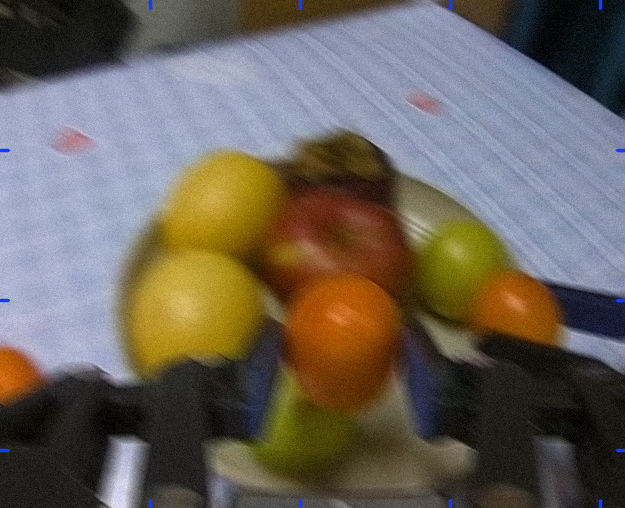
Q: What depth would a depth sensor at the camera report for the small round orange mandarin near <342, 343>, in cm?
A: 14.2 centimetres.
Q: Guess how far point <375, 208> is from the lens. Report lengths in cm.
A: 24.0 centimetres.
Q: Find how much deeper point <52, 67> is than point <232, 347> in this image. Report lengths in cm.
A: 75.8 centimetres.
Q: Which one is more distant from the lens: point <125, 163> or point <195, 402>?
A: Point <125, 163>.
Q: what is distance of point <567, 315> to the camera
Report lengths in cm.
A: 21.1 centimetres.
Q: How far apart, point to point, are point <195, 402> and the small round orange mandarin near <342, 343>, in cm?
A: 5.8 centimetres.
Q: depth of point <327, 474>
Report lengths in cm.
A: 21.6 centimetres.
